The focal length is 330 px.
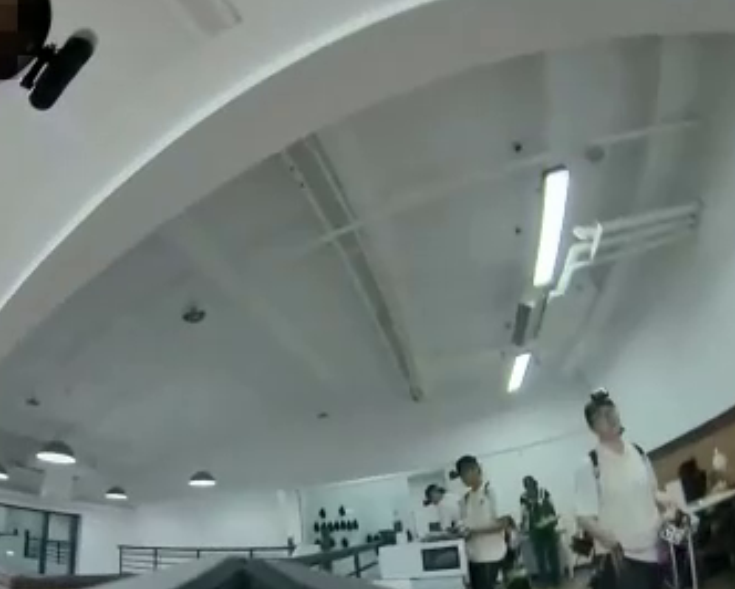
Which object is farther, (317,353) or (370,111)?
(317,353)

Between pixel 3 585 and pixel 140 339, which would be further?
pixel 140 339

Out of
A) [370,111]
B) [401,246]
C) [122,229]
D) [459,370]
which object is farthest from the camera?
[459,370]

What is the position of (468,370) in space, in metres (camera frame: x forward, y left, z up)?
(5.803, -1.742, -1.216)

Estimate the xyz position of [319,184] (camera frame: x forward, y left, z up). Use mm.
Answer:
(2680, 335, 855)

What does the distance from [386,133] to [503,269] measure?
2.094 metres

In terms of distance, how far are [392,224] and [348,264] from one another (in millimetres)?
534

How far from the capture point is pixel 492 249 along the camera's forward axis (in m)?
3.640

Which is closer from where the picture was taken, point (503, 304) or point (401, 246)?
point (401, 246)

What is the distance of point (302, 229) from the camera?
3.024 m

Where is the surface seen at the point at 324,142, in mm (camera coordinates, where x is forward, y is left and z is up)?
(2453, 258, 1088)

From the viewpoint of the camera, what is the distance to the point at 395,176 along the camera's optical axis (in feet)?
9.190

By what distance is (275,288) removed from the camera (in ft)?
11.335

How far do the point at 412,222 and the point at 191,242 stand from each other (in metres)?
1.959

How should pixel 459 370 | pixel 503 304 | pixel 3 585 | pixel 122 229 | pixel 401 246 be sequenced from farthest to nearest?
1. pixel 459 370
2. pixel 503 304
3. pixel 401 246
4. pixel 122 229
5. pixel 3 585

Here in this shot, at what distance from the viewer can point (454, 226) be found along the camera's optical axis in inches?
131.22

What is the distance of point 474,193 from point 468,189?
8.3cm

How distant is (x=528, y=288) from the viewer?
11.019 ft

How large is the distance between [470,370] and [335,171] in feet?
14.218

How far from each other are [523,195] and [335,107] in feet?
8.623

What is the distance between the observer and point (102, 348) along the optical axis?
3304 mm

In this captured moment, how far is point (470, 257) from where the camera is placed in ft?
12.141

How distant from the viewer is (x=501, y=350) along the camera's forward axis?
5.442 meters
